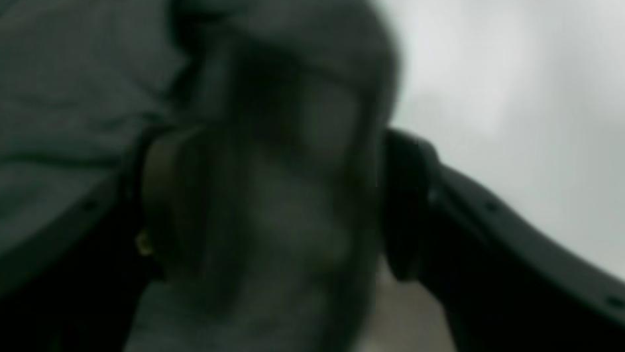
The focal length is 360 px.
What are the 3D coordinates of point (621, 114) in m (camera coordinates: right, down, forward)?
(0.087, -0.017, 0.107)

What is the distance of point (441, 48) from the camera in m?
0.127

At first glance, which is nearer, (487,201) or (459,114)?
(487,201)

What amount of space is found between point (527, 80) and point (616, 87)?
22 millimetres

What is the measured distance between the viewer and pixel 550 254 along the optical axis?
0.209 feet

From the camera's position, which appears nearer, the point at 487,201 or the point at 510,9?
the point at 487,201

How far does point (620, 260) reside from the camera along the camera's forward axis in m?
0.105

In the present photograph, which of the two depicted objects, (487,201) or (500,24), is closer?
(487,201)

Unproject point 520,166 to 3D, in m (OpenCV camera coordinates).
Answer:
(0.064, -0.003, 0.115)

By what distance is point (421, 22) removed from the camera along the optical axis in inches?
5.14

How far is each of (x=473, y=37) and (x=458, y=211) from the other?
0.075m

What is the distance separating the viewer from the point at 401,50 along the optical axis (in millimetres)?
132

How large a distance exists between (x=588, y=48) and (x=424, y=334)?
10.1cm

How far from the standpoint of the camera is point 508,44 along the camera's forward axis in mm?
119

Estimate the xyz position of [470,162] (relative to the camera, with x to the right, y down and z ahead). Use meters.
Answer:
(0.051, -0.004, 0.121)

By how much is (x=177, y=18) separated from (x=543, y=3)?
133mm

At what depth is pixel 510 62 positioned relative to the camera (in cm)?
11.9

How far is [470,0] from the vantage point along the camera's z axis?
0.125 m

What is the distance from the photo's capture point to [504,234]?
0.068m
